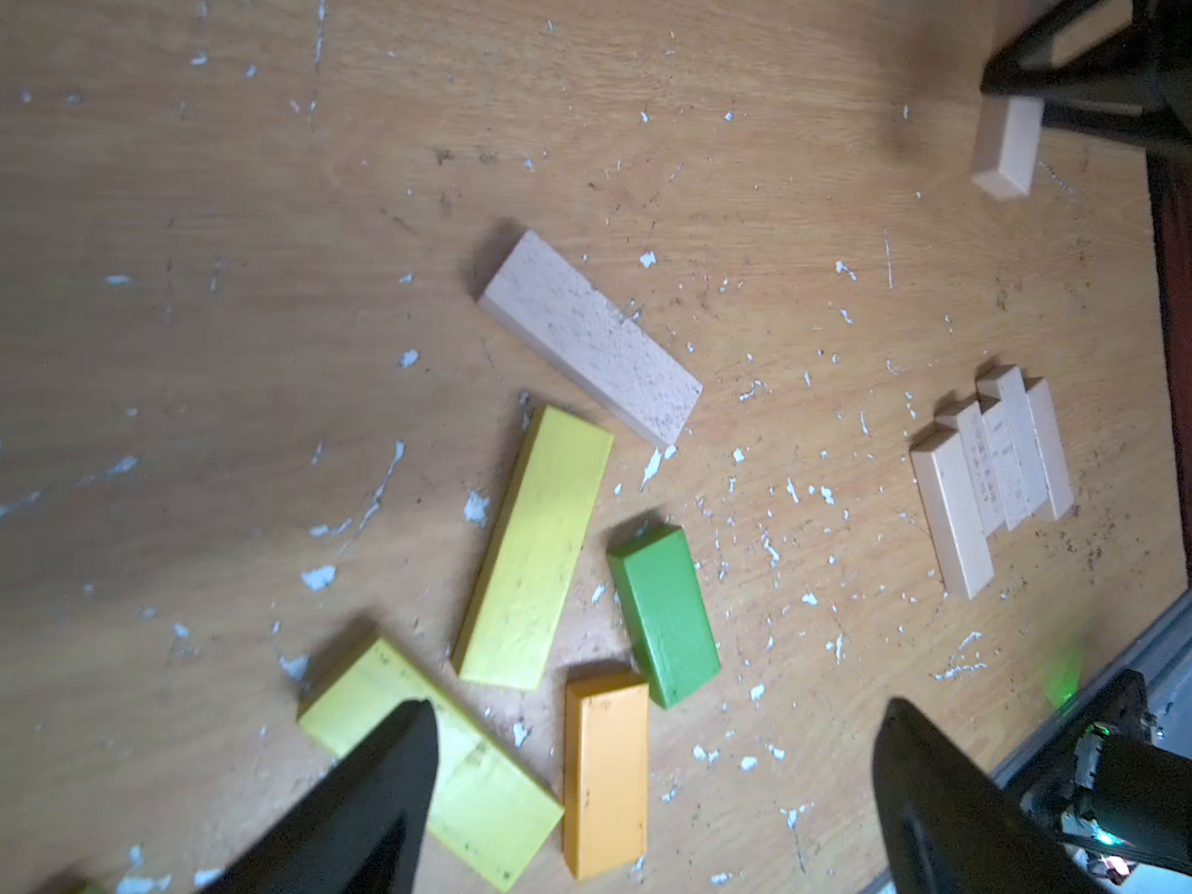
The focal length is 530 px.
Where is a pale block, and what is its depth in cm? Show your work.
Location: (589, 335)
Edge pixels: (502, 264), (685, 421)
Span in pixels = √((685 - 502)² + (421 - 264)²) = 241 px
Physical span ≈ 8.9 cm
Depth = focal length · physical span / span in pixels = 530 · 8.9 / 241 = 19.6 cm
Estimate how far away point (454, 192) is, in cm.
18.7
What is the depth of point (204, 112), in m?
0.153
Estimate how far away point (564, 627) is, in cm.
20.4
